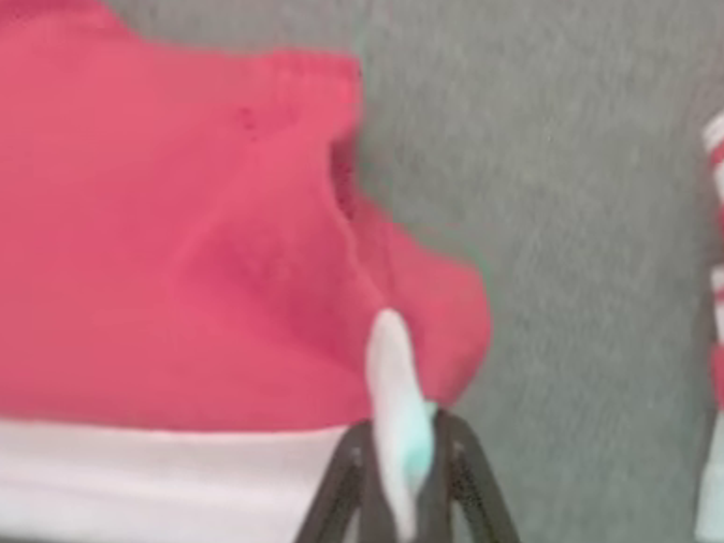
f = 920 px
(1) Find the distance between the spot at pixel 193,205 and the camera. No need to be exact. Write numbers in words.
Solution: eighteen centimetres
(2) If you measured straight from the spot at pixel 120,373 to the spot at pixel 638,55 with a ruler, what would you get? No need to be exact. Write numbers in words.
Solution: fourteen centimetres
(3) The spot at pixel 592,358: less than 39 centimetres from camera?
Solution: yes
